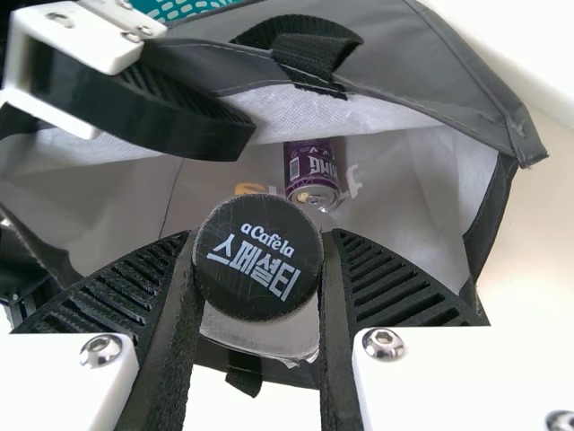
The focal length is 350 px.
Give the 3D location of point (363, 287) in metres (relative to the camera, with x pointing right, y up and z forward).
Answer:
(0.020, -0.019, 0.090)

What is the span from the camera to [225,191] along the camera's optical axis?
0.382 m

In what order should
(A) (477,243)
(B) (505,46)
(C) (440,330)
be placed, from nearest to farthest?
(C) (440,330), (A) (477,243), (B) (505,46)

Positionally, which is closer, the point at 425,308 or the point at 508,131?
the point at 425,308

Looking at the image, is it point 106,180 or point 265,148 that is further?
point 265,148

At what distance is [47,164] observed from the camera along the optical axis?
19.1 centimetres

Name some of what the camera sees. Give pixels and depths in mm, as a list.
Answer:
- black cap (259, 256): 99 mm

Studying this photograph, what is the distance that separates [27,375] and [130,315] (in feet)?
0.077

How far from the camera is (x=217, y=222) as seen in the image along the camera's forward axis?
0.336ft

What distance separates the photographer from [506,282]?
0.344m

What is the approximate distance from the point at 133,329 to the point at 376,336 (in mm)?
50

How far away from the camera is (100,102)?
0.442 feet

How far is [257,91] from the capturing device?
0.171 metres

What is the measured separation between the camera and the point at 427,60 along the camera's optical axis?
0.209 meters

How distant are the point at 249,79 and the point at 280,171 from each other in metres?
0.244

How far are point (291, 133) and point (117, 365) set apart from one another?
14.9cm

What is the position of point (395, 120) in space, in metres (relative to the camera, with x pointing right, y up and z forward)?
(0.054, 0.047, 0.176)

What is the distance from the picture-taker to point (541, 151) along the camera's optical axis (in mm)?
121
